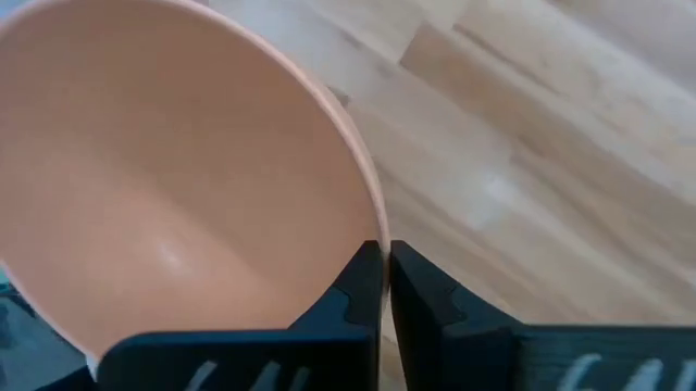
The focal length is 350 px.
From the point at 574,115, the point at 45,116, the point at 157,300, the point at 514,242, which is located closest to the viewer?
the point at 45,116

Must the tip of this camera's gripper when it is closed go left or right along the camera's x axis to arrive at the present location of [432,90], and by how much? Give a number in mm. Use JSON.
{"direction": "right", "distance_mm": 53}

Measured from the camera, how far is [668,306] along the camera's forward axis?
288mm

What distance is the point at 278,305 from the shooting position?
146 millimetres

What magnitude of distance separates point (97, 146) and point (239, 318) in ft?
0.29

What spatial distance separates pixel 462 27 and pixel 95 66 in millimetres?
245

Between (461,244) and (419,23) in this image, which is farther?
(461,244)

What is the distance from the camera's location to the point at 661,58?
0.24 metres

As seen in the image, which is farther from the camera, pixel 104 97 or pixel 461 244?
pixel 461 244

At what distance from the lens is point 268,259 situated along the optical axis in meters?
0.15

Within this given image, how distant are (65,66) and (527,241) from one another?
12.50 inches

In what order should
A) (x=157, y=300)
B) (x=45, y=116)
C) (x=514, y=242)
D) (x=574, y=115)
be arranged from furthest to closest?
(x=514, y=242), (x=574, y=115), (x=157, y=300), (x=45, y=116)

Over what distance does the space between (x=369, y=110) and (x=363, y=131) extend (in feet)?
0.06

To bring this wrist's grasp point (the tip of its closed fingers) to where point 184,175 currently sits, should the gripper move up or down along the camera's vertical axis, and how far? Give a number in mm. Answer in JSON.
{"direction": "up", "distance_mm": 28}

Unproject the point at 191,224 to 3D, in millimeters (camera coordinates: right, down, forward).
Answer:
(-69, 11, 151)

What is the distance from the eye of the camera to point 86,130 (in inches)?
5.15

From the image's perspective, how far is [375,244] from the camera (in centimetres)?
10.1

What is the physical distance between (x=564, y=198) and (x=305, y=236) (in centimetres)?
24.1

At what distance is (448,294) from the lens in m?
0.07

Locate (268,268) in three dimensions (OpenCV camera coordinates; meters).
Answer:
(-0.036, 0.030, 0.149)

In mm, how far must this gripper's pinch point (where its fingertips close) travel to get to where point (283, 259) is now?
54

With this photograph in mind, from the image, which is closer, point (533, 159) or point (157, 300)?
point (157, 300)

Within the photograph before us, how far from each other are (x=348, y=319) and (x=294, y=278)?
88mm

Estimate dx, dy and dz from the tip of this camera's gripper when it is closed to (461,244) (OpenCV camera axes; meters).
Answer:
(0.086, 0.024, 0.208)

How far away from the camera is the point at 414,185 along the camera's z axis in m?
0.31

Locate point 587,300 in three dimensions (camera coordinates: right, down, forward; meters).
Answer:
(0.202, 0.089, 0.303)

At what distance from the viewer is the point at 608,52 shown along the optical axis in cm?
25.1
